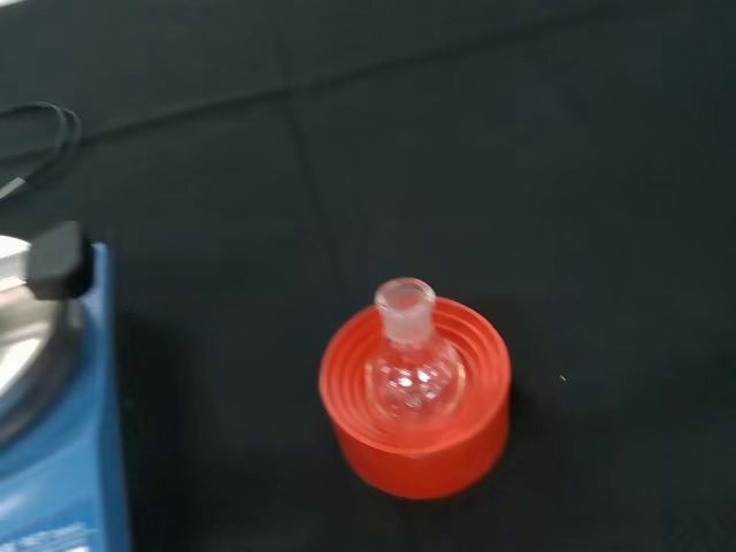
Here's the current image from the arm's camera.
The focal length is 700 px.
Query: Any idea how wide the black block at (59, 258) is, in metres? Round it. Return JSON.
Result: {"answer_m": 0.03}
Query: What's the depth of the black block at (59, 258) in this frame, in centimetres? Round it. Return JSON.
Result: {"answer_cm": 35}
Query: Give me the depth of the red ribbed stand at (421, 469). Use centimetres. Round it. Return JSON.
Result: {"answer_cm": 34}
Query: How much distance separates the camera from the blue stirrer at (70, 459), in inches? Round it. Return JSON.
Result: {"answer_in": 13}
